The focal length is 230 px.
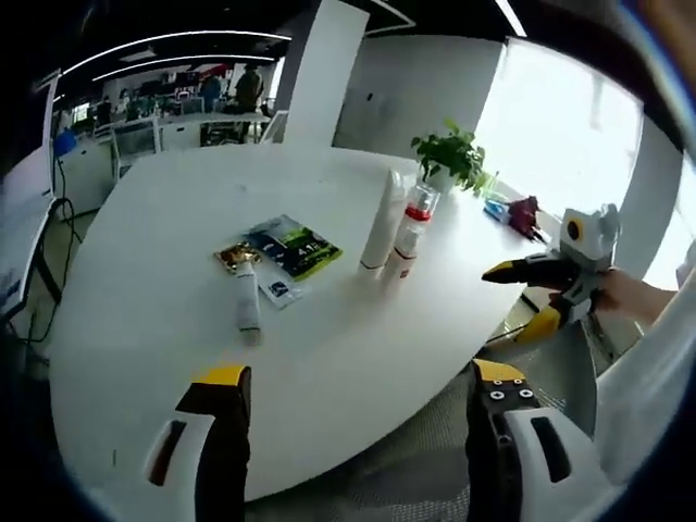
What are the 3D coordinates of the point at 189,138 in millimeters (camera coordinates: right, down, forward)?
(-1565, -1174, 1565)

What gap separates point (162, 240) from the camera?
31.6 cm

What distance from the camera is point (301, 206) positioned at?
0.532 metres

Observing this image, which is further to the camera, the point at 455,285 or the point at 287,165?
the point at 287,165

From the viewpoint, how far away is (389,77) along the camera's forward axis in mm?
2490

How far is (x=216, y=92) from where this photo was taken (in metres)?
2.587

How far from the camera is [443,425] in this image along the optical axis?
209 mm

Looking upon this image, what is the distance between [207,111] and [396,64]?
308.3cm

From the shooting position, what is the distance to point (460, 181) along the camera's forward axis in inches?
37.95

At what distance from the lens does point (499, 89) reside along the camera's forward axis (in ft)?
5.194

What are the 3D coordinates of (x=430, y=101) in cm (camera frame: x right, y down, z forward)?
(96.4, -197.9, 224.5)

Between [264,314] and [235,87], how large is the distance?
453.6cm

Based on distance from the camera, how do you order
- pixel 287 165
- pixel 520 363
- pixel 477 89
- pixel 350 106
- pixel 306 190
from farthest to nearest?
pixel 350 106, pixel 477 89, pixel 287 165, pixel 306 190, pixel 520 363

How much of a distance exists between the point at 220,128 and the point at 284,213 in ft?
13.033

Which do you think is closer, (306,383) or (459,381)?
(306,383)

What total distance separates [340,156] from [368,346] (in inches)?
40.87

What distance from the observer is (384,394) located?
0.230 m
